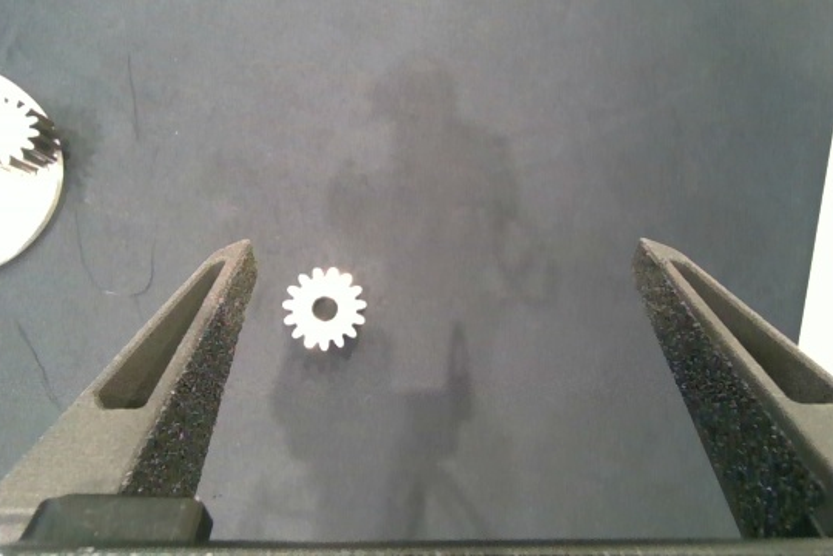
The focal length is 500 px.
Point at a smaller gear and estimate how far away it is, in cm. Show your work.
Location: (323, 303)
Edge pixels: (291, 332), (353, 286)
Span in the image = √((353 − 291)² + (332 − 286)²) = 77 px
Real span ≈ 4.6 cm
Distance from the camera = focal length × real span ÷ span in the image = 500 × 4.6 ÷ 77 = 29.9 cm
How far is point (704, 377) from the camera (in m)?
0.095
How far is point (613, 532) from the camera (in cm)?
34.6
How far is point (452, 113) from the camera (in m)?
0.357
